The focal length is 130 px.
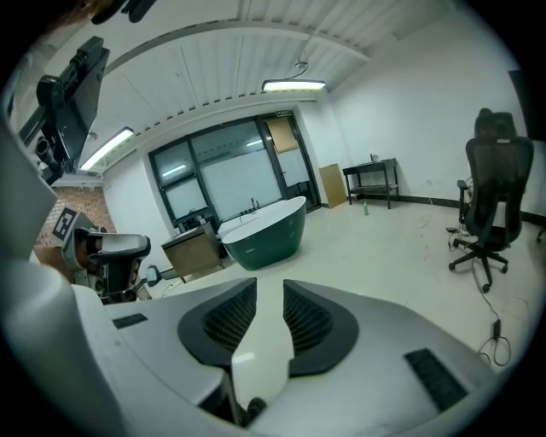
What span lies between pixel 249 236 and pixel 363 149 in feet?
9.45

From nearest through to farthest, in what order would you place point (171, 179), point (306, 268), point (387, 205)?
point (306, 268)
point (387, 205)
point (171, 179)

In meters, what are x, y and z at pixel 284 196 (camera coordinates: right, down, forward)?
(0.322, -0.476, 2.945)

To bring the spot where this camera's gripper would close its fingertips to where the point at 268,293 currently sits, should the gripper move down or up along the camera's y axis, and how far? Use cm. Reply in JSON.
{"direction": "down", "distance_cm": 71.5}

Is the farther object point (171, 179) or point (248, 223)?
point (171, 179)

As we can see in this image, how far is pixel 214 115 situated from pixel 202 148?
719mm

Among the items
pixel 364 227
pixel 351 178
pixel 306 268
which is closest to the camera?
pixel 306 268

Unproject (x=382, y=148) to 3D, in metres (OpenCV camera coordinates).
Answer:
(2.131, -1.301, 1.816)

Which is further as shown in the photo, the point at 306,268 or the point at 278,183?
the point at 278,183

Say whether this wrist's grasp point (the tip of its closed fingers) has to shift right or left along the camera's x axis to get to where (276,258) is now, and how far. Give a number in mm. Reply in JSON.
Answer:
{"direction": "right", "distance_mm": 87}

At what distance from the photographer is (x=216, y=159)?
244.4cm

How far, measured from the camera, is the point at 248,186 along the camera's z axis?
8.901 ft

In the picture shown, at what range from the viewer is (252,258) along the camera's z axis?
5.059 feet

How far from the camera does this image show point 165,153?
213.0 centimetres

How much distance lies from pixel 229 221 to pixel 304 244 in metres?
1.61

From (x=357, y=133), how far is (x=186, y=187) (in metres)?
3.79

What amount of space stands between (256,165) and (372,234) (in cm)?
248.5

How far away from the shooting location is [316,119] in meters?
2.50

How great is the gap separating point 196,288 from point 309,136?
3605mm

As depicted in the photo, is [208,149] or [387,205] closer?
[387,205]

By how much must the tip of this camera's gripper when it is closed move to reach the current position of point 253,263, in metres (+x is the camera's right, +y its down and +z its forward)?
(-0.208, 0.538, 1.482)

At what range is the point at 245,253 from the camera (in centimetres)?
151.6

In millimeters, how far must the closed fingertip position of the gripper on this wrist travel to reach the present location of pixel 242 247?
1430

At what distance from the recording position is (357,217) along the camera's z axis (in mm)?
2038

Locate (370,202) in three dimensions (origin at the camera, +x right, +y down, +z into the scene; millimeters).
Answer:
(2182, -317, 2387)

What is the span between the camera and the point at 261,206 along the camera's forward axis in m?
2.87

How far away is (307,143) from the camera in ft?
9.00
